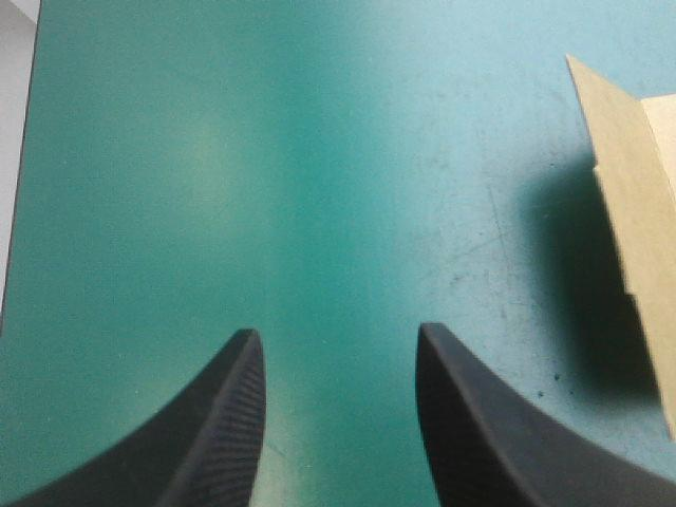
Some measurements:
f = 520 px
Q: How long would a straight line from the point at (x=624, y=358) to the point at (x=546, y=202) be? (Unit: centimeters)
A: 10.2 cm
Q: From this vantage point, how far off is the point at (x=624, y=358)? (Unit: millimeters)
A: 302 mm
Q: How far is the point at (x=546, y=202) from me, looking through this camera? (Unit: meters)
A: 0.337 m
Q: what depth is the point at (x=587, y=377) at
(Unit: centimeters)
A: 30.2 cm
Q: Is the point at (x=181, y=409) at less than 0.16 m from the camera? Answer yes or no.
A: Yes
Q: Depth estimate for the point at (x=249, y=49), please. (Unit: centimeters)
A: 41.7 cm
